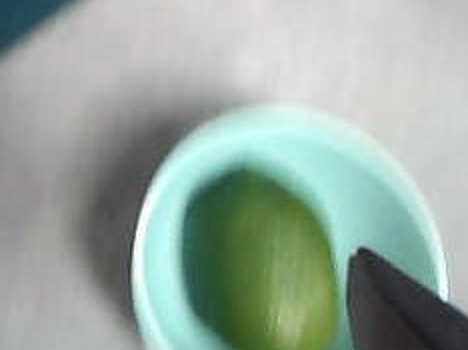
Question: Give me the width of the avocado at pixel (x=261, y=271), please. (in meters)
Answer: Probably around 0.078 meters.

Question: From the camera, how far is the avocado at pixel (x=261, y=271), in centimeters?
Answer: Around 34.9 centimeters.

